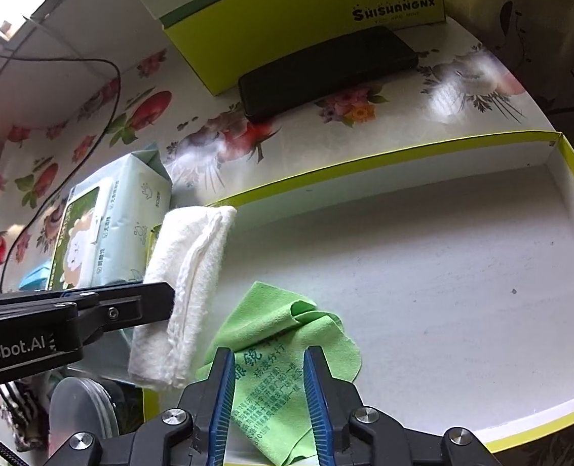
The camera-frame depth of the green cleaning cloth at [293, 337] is 15.3cm.
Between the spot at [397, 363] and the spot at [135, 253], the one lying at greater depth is the spot at [135, 253].
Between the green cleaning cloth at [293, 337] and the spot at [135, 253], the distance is 11.8cm.
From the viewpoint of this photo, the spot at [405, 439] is 6.2cm away.
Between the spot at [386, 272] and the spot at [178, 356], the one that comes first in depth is the spot at [178, 356].
